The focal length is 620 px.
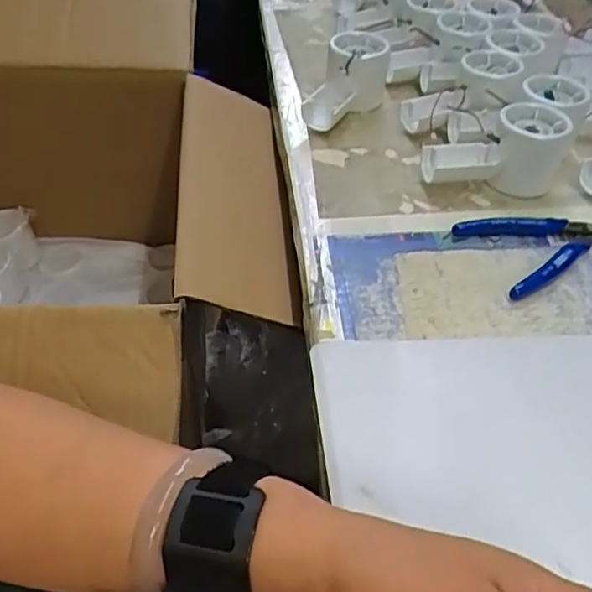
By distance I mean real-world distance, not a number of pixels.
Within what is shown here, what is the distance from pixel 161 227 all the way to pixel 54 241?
25.1cm

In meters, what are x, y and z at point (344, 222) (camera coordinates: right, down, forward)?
(0.038, -0.057, 0.488)

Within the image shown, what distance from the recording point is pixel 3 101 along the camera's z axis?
0.667m

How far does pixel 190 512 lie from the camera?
24.8 cm

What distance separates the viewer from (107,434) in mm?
286

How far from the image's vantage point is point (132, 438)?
0.286 meters

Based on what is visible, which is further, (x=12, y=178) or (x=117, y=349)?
(x=12, y=178)

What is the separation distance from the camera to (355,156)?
55.6 centimetres

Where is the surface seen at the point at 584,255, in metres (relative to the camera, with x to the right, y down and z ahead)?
(0.218, -0.031, 0.470)

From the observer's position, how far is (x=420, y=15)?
67.5 cm

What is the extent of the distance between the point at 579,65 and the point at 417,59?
16.9 cm

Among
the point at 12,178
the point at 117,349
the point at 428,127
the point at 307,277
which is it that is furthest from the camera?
the point at 12,178

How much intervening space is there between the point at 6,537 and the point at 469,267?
340 millimetres

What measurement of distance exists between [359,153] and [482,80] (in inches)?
5.24

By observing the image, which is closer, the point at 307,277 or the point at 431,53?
the point at 307,277

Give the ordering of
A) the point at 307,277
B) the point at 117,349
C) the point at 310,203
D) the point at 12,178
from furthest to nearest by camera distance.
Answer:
1. the point at 12,178
2. the point at 310,203
3. the point at 307,277
4. the point at 117,349

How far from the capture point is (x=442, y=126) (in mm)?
566

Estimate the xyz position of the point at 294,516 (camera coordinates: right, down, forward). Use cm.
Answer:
(0.0, 8.5, 24.1)

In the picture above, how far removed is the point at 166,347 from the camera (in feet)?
1.312

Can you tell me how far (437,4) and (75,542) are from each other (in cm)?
65.1

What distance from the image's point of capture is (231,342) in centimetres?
86.0

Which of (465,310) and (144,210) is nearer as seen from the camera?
(465,310)

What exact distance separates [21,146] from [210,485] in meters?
0.650
